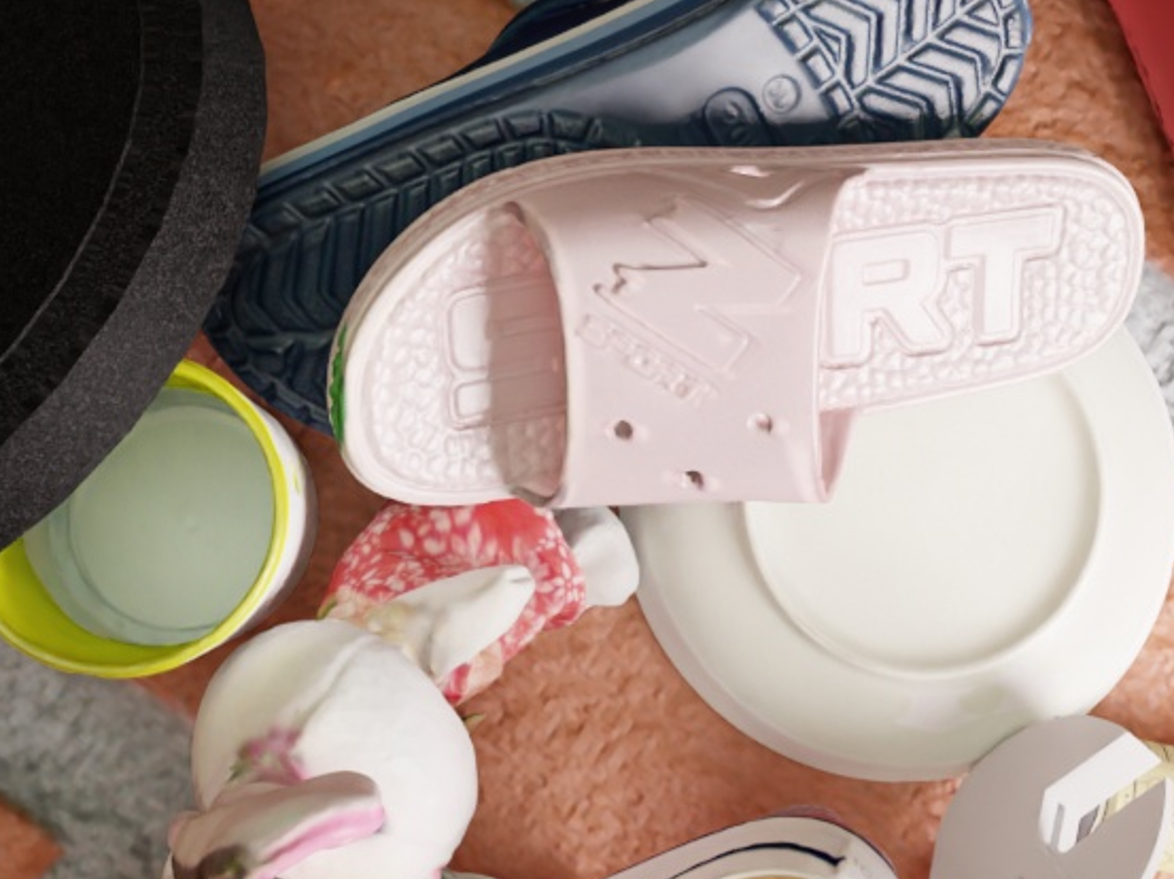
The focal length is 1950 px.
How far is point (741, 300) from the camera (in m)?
0.495
